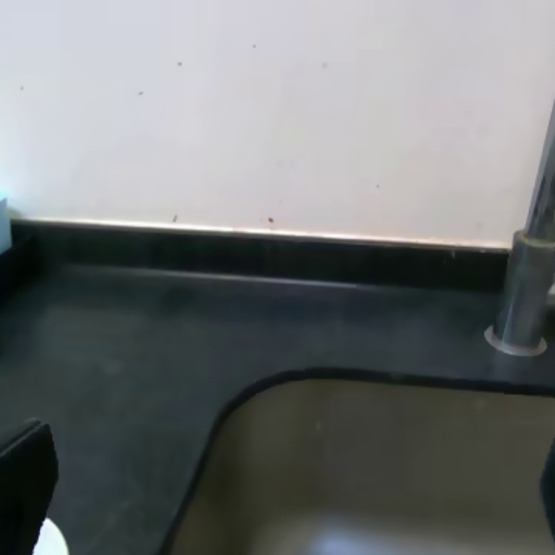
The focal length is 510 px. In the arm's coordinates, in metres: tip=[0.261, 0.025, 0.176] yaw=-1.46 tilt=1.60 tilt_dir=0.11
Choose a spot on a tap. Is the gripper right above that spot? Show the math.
Tap: at (554, 185)
Going straight down, the gripper lands: below the picture
Gap right in the picture ≈ 0.173 m
Gap up in the picture ≈ 0.283 m
Picture right, in the arm's axes = (cos(yaw), sin(yaw)) = (cos(-1.46), sin(-1.46)) = (0.111, -0.994)
Picture up, in the arm's axes = (-sin(yaw), cos(yaw)) = (0.994, 0.111)
Move = gap right × picture right + gap up × picture up = 0.173 × (0.111, -0.994) + 0.283 × (0.994, 0.111) = (0.301, -0.141) m
Target = tip + move = (0.261, 0.025) + (0.301, -0.141) = (0.562, -0.116) m
Length of the move = √(0.301² + (-0.141)²) = 0.332 m
Lined up (within 0.02 m)? 0.332 ≥ 0.02, so no
